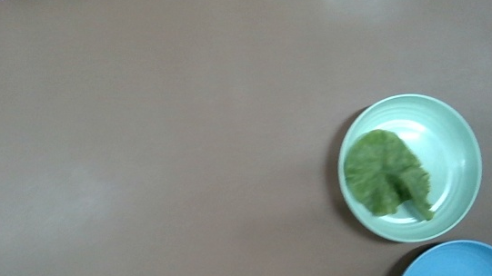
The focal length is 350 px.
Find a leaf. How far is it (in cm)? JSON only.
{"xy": [386, 176], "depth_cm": 47.6}
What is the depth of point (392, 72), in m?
0.495
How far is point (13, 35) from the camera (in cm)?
45.9
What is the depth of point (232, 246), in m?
0.477
